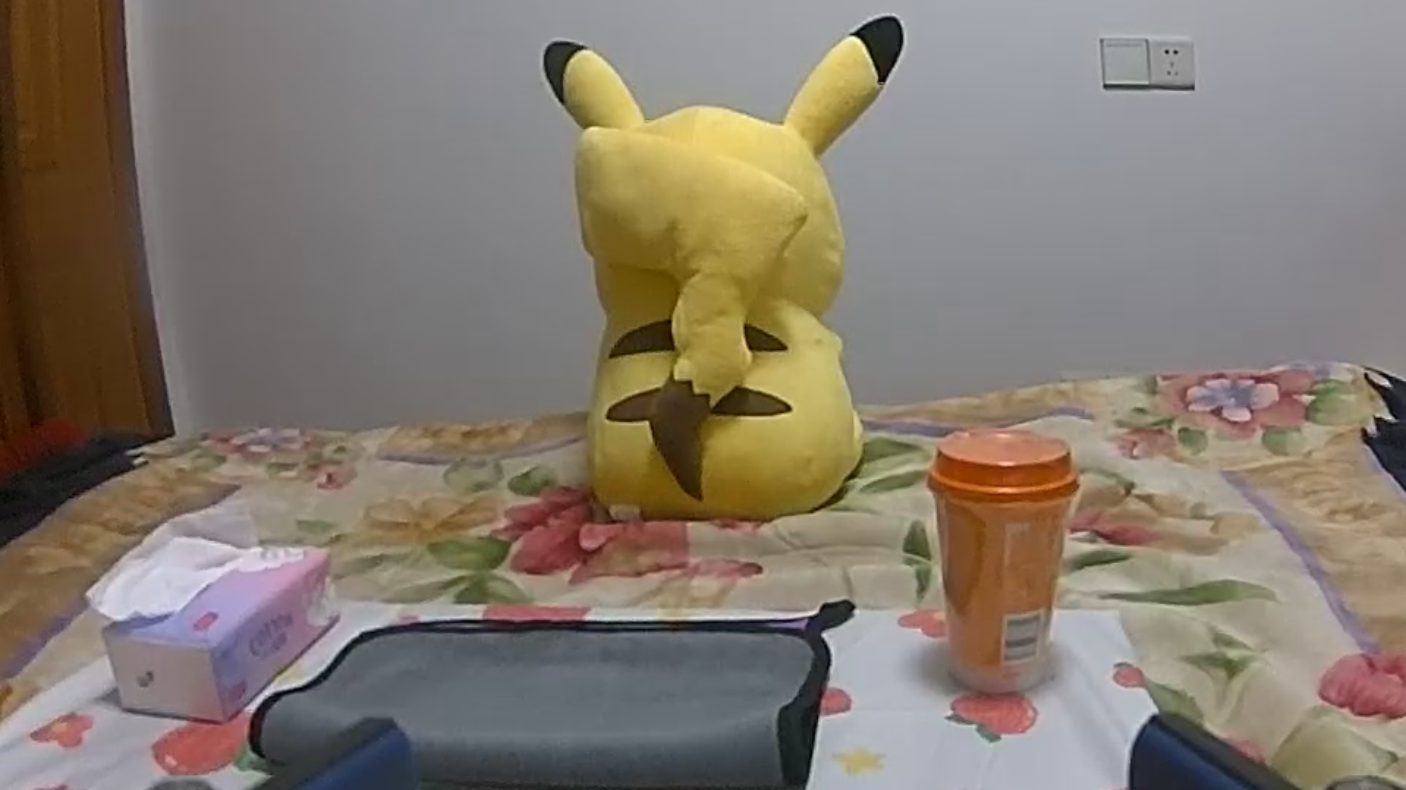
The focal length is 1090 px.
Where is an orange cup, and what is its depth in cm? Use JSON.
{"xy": [1005, 484], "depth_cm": 55.4}
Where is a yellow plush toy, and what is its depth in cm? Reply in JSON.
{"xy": [703, 213], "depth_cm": 84.9}
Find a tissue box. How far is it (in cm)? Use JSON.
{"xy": [198, 663], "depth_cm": 56.5}
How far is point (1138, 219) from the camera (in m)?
1.821
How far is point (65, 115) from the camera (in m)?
1.657
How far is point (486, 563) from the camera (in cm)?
86.6
